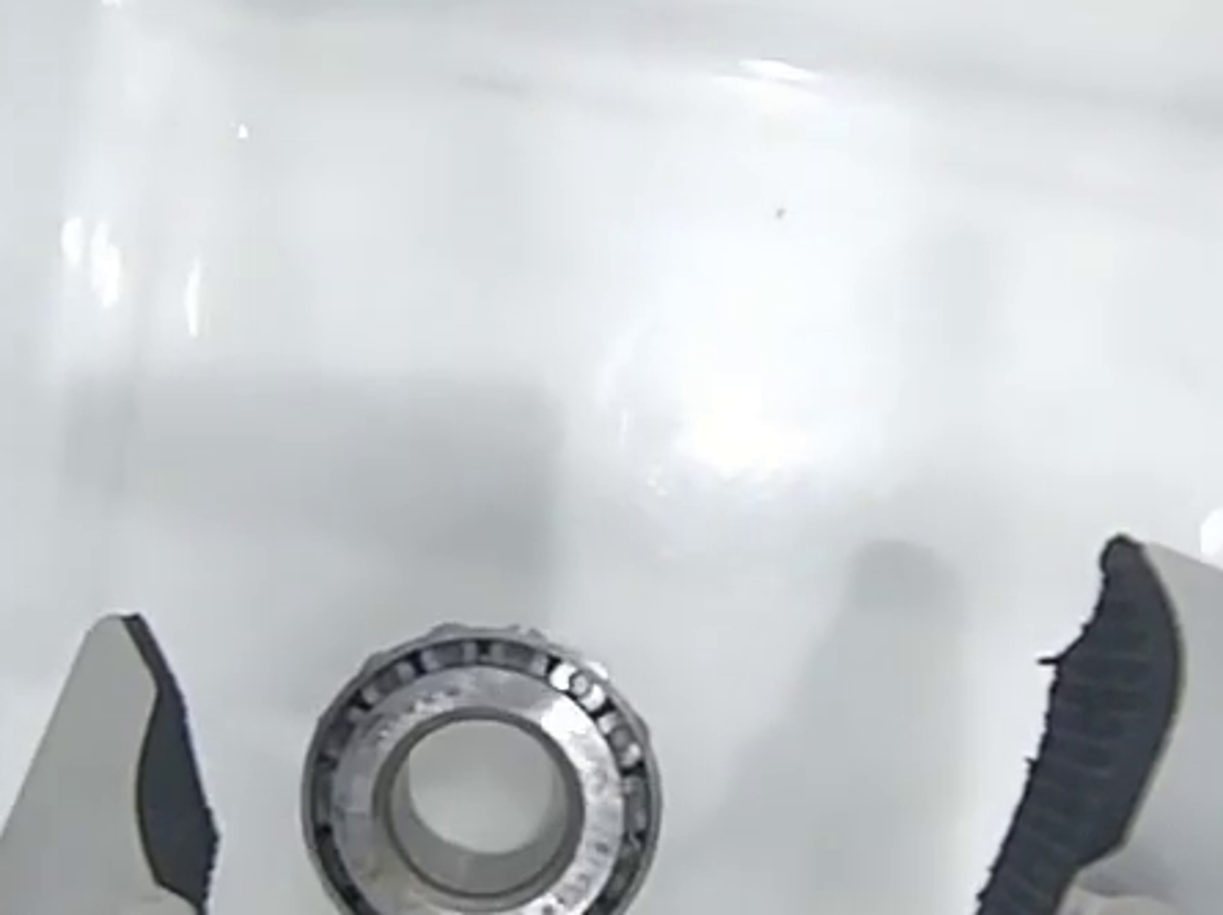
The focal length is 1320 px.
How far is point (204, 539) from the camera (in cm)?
14.9
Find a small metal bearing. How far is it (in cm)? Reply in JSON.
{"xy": [476, 789], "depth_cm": 13.9}
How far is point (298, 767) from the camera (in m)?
0.152
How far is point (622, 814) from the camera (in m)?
0.137
